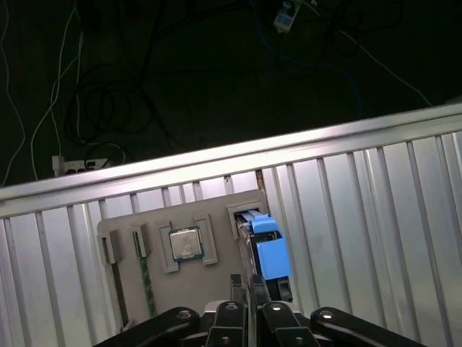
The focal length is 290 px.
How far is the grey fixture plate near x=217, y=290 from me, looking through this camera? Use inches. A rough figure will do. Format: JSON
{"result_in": 14}
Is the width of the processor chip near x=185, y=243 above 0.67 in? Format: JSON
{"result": true}
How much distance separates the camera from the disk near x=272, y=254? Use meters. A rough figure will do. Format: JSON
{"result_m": 0.20}
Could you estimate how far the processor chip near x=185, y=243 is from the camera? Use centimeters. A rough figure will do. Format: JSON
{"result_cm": 33}
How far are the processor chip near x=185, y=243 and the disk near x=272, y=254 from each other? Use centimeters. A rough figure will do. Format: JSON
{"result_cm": 16}
